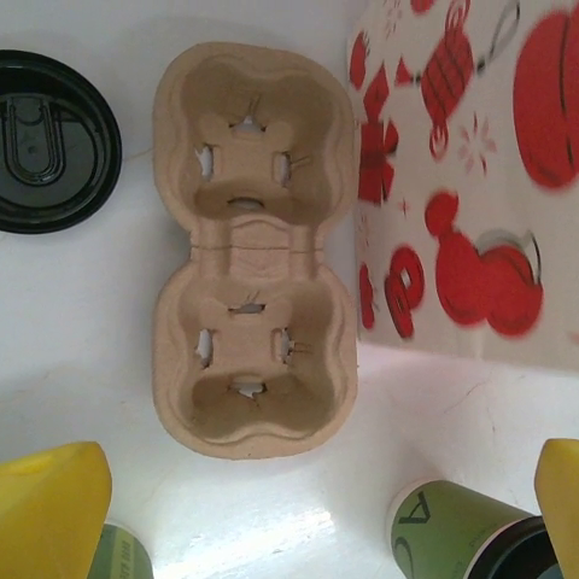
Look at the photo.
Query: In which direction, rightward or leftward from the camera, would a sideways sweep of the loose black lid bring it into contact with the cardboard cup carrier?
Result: Rightward.
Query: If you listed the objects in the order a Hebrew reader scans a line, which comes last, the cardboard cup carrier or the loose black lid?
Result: The loose black lid.
